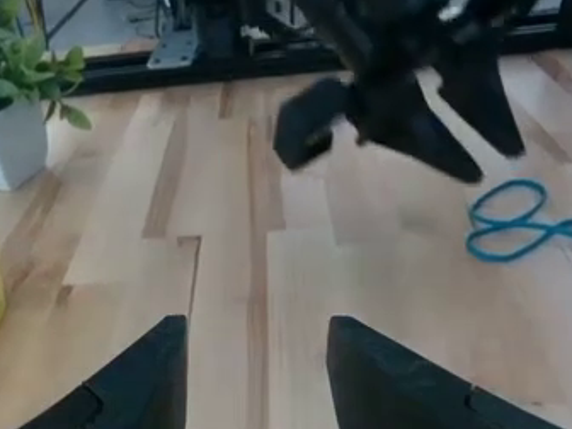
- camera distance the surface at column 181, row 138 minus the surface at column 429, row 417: 421 mm.
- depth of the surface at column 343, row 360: 96 mm.
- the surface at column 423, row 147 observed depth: 337 mm.
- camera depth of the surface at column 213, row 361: 278 mm.
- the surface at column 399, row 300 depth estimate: 312 mm.
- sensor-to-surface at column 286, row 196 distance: 404 mm.
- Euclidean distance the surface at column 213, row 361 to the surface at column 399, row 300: 108 mm.
